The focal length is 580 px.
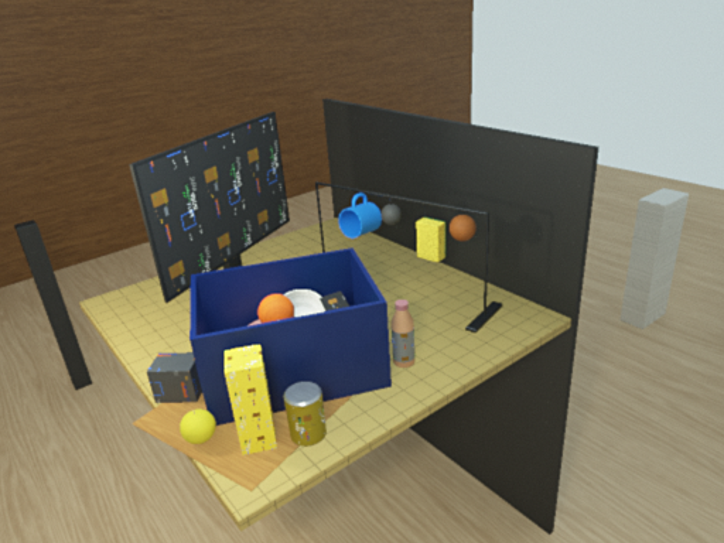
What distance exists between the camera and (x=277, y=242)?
6.874 ft

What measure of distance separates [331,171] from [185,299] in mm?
768

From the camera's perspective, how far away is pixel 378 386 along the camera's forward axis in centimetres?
128.7

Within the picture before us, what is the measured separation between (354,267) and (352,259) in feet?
0.07

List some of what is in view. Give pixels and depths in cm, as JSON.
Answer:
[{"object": "bottle", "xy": [403, 335], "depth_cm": 132.1}, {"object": "can", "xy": [306, 413], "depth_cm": 110.5}, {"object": "sponge", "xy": [431, 239], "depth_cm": 148.8}, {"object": "monitor", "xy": [211, 200], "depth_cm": 152.9}]

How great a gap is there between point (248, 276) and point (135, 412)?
1507 millimetres

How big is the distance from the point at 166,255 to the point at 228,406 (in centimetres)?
42.8

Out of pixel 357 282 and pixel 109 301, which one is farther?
pixel 109 301

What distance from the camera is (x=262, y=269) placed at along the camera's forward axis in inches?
55.61

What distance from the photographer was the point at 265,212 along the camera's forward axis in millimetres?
1755

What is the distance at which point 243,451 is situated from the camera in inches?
44.65

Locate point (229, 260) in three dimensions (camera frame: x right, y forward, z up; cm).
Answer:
(-37.4, 163.4, 3.0)

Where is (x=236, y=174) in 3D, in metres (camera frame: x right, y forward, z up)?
(-0.348, 1.609, 0.269)

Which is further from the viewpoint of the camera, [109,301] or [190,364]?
[109,301]

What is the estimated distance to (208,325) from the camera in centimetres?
143.9

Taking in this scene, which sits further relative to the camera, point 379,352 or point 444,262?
point 444,262

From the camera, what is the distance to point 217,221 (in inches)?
61.46

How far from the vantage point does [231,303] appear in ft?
4.69
